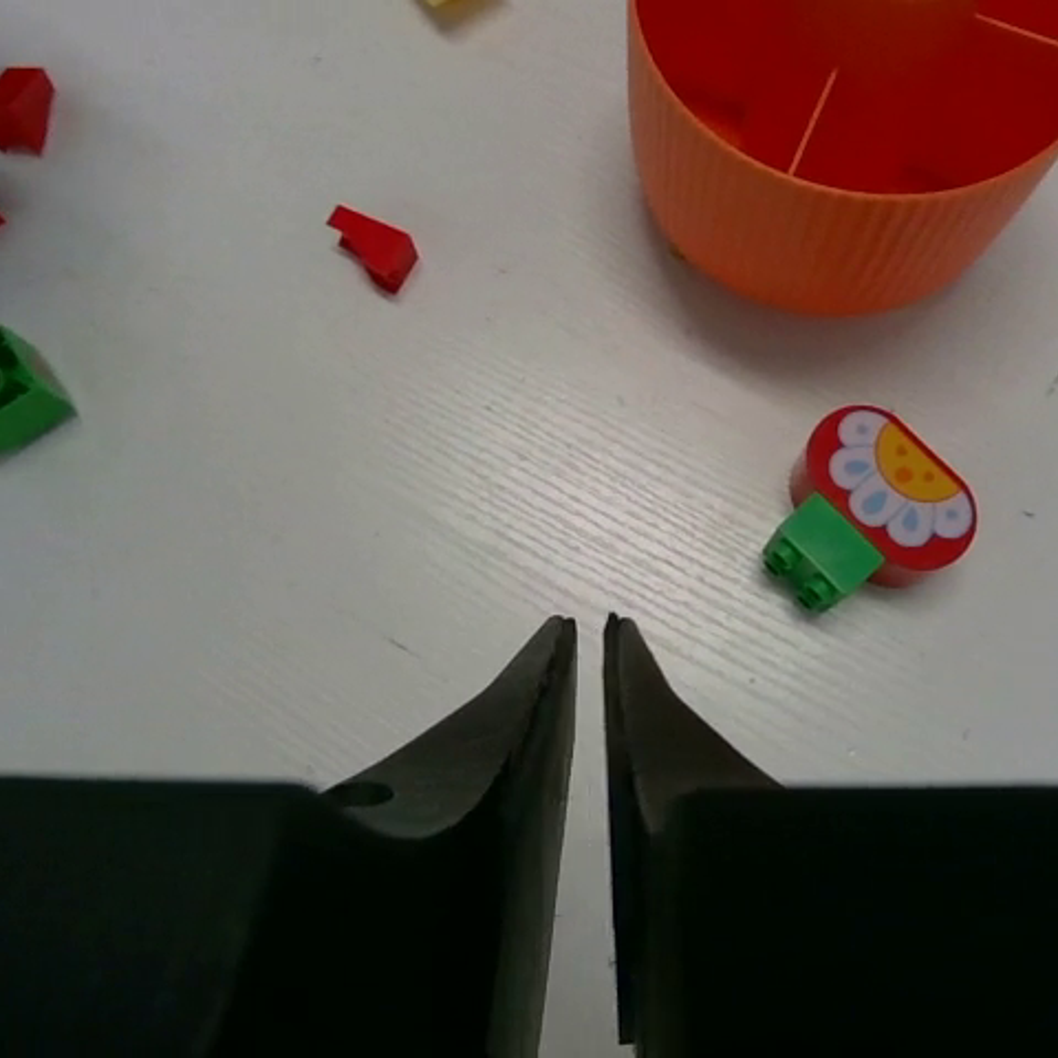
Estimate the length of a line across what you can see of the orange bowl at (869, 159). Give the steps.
Real size ≈ 13.0 cm
Edges: (635, 157), (1056, 157)
Apparent size = 1056 - 635 = 421 px
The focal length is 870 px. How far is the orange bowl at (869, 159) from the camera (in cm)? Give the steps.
Distance = focal length * real size / apparent size = 870 * 13.0 / 421 = 26.9 cm
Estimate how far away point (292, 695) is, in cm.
30.1
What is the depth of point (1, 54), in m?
0.36
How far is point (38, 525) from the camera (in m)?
0.32
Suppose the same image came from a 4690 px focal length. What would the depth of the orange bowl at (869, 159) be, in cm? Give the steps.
Distance = focal length * real size / apparent size = 4690 * 13.0 / 421 = 144.8 cm
